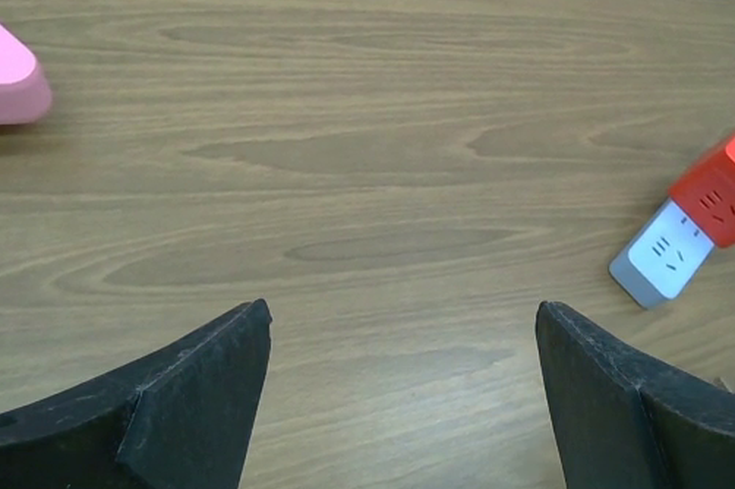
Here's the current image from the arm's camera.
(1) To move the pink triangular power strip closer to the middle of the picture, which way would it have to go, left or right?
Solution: right
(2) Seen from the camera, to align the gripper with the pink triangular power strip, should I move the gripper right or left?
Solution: left
